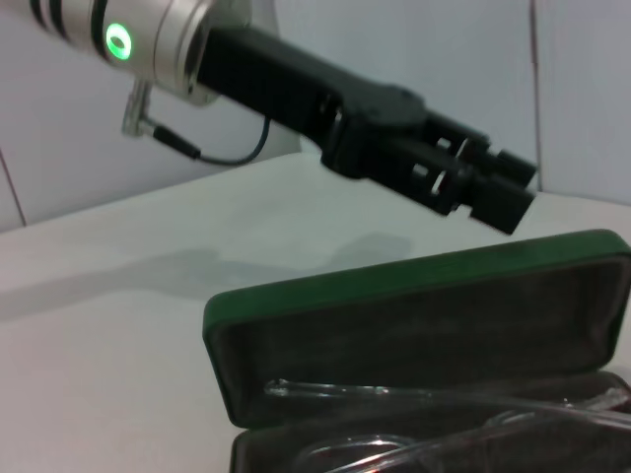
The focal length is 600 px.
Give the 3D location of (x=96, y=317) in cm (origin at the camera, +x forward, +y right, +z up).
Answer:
(41.0, -15.4, -5.4)

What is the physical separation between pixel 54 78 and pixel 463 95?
426 millimetres

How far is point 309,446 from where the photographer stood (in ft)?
0.814

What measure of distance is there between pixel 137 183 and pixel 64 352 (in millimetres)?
386

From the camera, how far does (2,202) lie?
0.639 m

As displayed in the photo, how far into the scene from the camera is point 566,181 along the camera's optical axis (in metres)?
0.505

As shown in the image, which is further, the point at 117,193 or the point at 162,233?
the point at 117,193

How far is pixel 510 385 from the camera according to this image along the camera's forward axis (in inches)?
10.36

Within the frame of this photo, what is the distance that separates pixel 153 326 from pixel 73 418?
9.4 centimetres

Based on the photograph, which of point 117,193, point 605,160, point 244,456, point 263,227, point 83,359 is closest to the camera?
point 244,456

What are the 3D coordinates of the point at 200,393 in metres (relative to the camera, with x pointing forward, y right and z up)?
(0.306, -0.062, -0.079)

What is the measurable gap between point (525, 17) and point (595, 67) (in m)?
0.071

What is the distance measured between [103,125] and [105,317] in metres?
0.345

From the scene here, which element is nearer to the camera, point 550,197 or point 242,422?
point 242,422

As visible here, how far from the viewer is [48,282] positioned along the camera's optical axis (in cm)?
48.5

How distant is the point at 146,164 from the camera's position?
723 mm

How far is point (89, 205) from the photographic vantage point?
695mm

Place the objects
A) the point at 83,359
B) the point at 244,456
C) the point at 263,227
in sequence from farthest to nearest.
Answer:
1. the point at 263,227
2. the point at 83,359
3. the point at 244,456

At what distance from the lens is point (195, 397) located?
0.995 ft

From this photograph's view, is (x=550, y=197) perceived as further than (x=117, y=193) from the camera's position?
No

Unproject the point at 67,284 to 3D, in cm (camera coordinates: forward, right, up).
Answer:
(47.5, -20.1, -3.7)

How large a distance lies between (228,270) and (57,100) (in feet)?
1.082

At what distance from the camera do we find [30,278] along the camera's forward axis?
1.633 ft
